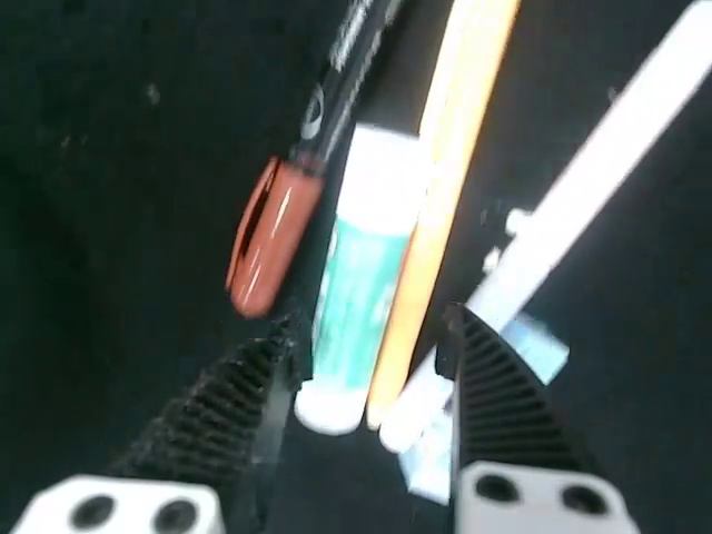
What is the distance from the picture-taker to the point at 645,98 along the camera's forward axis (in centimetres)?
11.9

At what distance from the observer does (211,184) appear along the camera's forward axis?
135 millimetres

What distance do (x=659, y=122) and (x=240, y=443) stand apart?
0.388ft

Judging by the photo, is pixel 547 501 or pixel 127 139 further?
pixel 127 139

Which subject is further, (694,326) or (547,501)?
(694,326)

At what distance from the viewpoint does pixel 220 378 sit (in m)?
0.103

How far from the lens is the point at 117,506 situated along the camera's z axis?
2.86 inches

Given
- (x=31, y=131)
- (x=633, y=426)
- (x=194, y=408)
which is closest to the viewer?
(x=194, y=408)

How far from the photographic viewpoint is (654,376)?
0.157 metres

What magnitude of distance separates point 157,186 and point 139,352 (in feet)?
0.171

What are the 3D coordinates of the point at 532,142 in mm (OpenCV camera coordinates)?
(47, -30, 132)

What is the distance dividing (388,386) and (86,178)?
0.100 meters

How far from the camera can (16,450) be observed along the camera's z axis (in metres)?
0.165

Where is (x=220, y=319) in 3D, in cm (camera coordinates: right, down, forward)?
(-3.8, 1.8, 14.9)

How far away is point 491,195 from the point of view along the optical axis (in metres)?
0.137

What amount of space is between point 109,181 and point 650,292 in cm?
15.4

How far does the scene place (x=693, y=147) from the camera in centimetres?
13.2
